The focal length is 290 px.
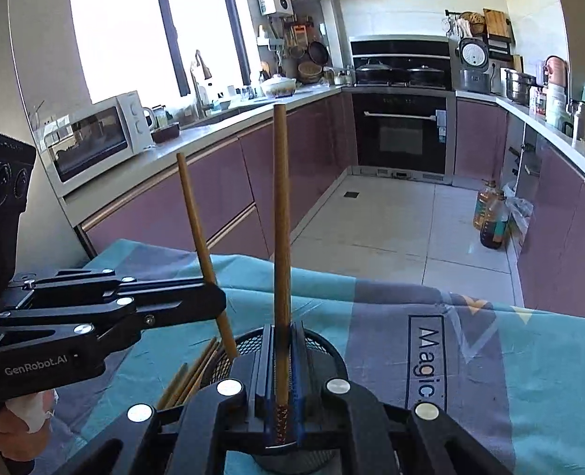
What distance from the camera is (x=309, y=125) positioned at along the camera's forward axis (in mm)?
1729

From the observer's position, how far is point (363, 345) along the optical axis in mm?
263

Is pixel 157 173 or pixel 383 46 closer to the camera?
pixel 157 173

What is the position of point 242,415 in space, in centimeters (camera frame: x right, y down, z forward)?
(-1.3, 4.8, 6.6)

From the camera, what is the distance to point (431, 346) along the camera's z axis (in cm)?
24.4

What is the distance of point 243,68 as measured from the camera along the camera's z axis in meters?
2.09

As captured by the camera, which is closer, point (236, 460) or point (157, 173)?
point (236, 460)

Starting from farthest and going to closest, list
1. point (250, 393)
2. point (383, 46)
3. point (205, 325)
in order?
1. point (383, 46)
2. point (205, 325)
3. point (250, 393)

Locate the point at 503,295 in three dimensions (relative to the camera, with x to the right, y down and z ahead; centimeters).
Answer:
(104.9, 26.0, 112.0)

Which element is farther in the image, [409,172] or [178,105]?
[409,172]

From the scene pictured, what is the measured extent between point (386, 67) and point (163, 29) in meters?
1.69

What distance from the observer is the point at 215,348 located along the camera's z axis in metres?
0.28

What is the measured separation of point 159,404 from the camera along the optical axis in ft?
0.75

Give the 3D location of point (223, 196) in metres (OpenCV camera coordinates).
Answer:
(-0.266, -0.163, 1.088)

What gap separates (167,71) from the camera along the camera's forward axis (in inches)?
57.43

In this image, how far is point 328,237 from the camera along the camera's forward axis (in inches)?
68.52

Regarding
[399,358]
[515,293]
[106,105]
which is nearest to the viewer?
[399,358]

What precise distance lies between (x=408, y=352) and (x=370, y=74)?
2.40 m

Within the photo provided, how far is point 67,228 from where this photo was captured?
486 mm

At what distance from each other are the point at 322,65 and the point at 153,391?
2.89 m

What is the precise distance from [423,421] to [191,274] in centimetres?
38.0

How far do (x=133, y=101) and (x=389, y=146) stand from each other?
6.398ft

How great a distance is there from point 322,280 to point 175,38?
6.272ft
